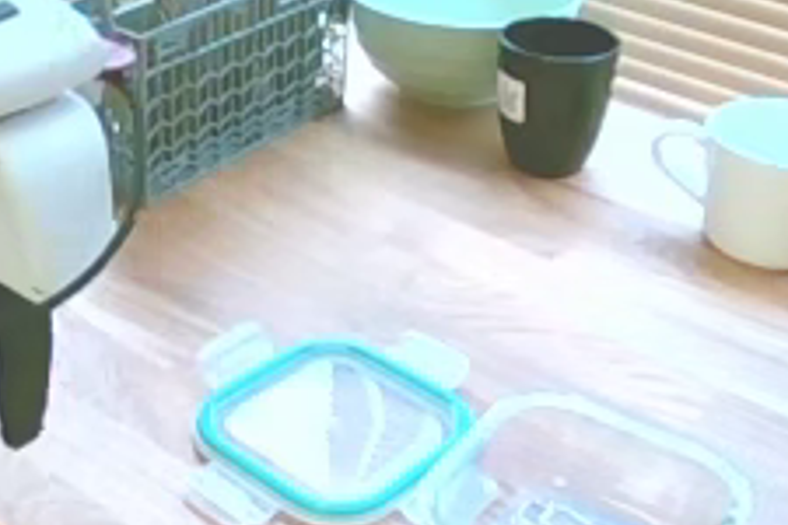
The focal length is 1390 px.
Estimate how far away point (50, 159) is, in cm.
51.8
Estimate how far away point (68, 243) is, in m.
0.533
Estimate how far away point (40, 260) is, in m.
0.529
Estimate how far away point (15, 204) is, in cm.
52.0
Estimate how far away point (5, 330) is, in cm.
58.6
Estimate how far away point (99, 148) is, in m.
0.534
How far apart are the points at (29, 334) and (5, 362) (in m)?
0.016
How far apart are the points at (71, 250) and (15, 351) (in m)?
0.083
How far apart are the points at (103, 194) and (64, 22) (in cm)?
6.7
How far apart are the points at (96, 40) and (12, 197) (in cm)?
6.8
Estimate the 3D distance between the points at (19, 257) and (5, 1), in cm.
9.9
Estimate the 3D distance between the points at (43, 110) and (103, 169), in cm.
3.3
